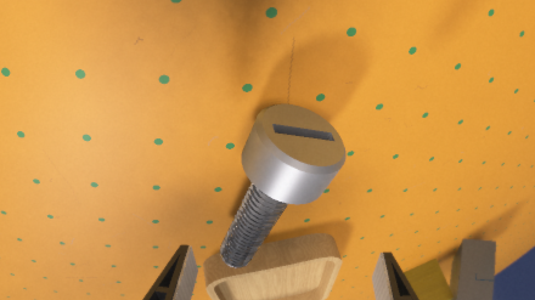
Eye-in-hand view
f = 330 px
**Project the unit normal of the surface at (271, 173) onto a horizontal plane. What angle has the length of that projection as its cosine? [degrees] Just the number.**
46

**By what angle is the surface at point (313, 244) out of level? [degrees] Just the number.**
90

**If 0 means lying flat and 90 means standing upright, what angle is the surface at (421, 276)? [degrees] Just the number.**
90

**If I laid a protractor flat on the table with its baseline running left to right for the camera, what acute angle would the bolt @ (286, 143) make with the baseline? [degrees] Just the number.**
70

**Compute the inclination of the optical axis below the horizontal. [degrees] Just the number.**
42

